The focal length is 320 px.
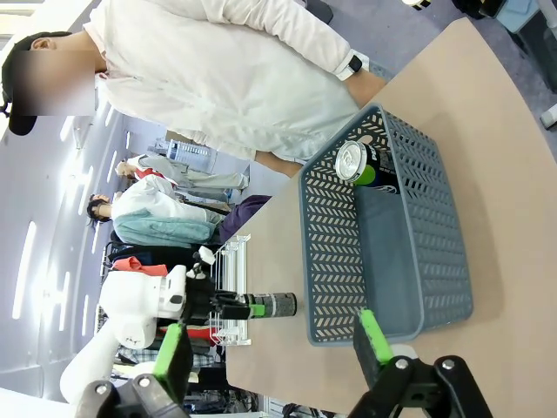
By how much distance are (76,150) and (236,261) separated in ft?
13.13

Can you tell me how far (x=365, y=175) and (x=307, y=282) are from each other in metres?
0.18

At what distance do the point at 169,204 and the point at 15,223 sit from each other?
79.51 inches

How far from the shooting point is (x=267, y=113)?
68.3 cm

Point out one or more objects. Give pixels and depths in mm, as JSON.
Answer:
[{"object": "basket", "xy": [335, 261], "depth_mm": 519}]

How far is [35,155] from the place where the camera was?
285.3 centimetres

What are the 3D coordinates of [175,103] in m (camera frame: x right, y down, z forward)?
(-0.233, -0.252, 0.654)

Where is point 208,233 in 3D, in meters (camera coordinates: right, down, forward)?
(-0.555, 0.146, 2.435)

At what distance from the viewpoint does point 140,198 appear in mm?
2243

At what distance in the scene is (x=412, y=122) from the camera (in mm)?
489

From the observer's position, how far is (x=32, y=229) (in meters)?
2.87

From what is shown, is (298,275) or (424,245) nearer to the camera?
(424,245)

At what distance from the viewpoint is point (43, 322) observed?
2.99 m

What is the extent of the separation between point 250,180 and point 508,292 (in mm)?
3642

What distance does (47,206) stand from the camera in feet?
10.53

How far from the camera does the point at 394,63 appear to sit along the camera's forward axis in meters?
1.64

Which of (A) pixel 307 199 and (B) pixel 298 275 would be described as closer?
(A) pixel 307 199

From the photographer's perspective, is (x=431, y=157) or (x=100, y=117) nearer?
(x=431, y=157)
